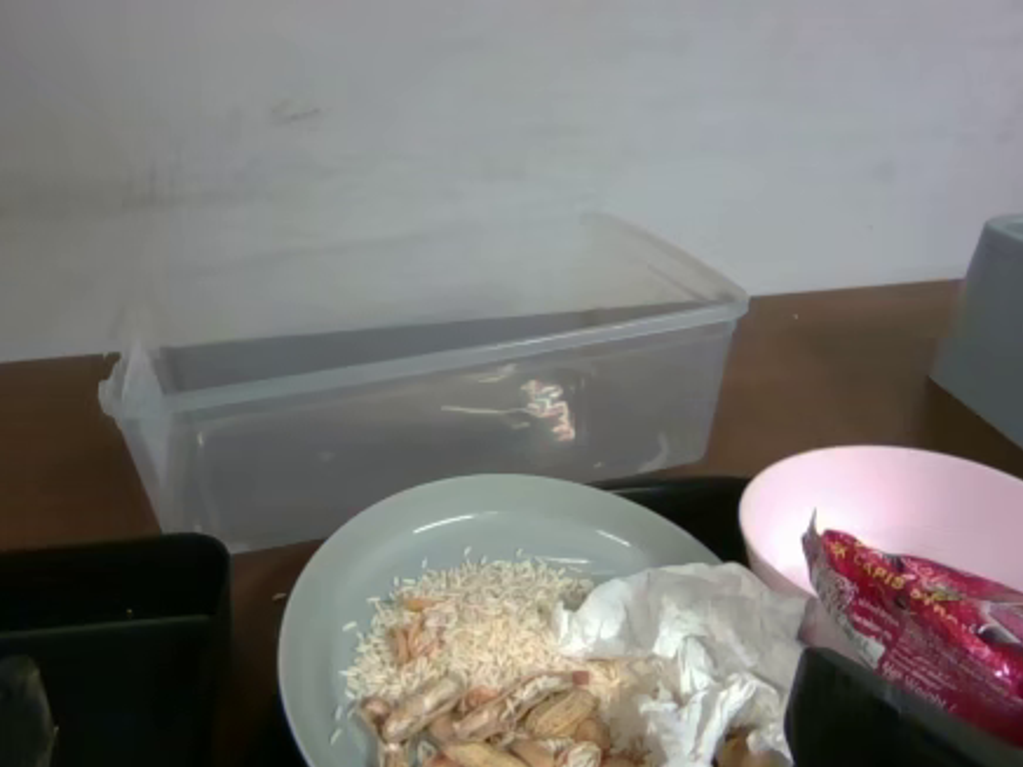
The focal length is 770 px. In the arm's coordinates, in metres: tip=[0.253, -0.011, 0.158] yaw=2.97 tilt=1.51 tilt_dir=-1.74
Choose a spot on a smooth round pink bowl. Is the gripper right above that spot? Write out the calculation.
Smooth round pink bowl: at (930, 505)
Where the gripper would land: below the picture
Offset right in the picture ≈ 0.208 m
Offset up in the picture ≈ 0.196 m
Picture right, in the arm's axes = (cos(yaw), sin(yaw)) = (cos(2.97), sin(2.97)) = (-0.985, 0.171)
Picture up, in the arm's axes = (-sin(yaw), cos(yaw)) = (-0.171, -0.985)
Move = offset right × picture right + offset up × picture up = 0.208 × (-0.985, 0.171) + 0.196 × (-0.171, -0.985) = (-0.238, -0.157) m
Target = tip + move = (0.253, -0.011) + (-0.238, -0.157) = (0.015, -0.168) m
Length of the move = √((-0.238)² + (-0.157)²) = 0.285 m
Lined up (within 0.02 m)? 0.285 ≥ 0.02, so no
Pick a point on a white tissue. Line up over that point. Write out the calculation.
White tissue: at (690, 618)
Where the gripper would land: below the picture
Offset right in the picture ≈ 0.088 m
Offset up in the picture ≈ 0.136 m
Picture right, in the arm's axes = (cos(yaw), sin(yaw)) = (cos(2.97), sin(2.97)) = (-0.985, 0.171)
Picture up, in the arm's axes = (-sin(yaw), cos(yaw)) = (-0.171, -0.985)
Move = offset right × picture right + offset up × picture up = 0.088 × (-0.985, 0.171) + 0.136 × (-0.171, -0.985) = (-0.110, -0.119) m
Target = tip + move = (0.253, -0.011) + (-0.110, -0.119) = (0.143, -0.130) m
Length of the move = √((-0.110)² + (-0.119)²) = 0.162 m
Lined up before the move (within 0.02 m)? 0.162 ≥ 0.02, so no
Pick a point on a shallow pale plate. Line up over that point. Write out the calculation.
Shallow pale plate: at (493, 514)
Where the gripper would land: below the picture
Offset right in the picture ≈ 0.024 m
Offset up in the picture ≈ 0.219 m
Picture right, in the arm's axes = (cos(yaw), sin(yaw)) = (cos(2.97), sin(2.97)) = (-0.985, 0.171)
Picture up, in the arm's axes = (-sin(yaw), cos(yaw)) = (-0.171, -0.985)
Move = offset right × picture right + offset up × picture up = 0.024 × (-0.985, 0.171) + 0.219 × (-0.171, -0.985) = (-0.061, -0.212) m
Target = tip + move = (0.253, -0.011) + (-0.061, -0.212) = (0.192, -0.223) m
Length of the move = √((-0.061)² + (-0.212)²) = 0.221 m
Lined up before the move (within 0.02 m)? 0.221 ≥ 0.02, so no
